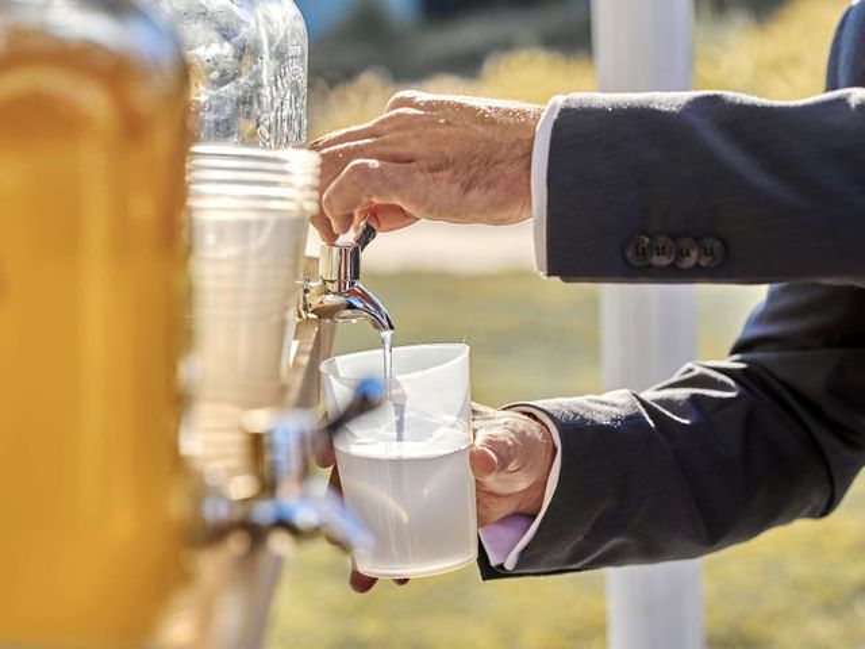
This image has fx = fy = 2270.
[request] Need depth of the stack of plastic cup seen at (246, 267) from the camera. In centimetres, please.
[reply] approx. 95.0cm
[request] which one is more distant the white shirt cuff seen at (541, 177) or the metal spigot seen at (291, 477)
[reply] the white shirt cuff
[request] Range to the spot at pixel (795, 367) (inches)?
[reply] approx. 66.2in
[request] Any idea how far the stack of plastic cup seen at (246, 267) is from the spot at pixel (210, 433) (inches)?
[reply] approx. 3.3in
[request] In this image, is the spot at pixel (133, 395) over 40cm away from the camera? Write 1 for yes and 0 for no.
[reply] 1
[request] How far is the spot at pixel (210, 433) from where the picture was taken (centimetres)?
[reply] approx. 90.2cm
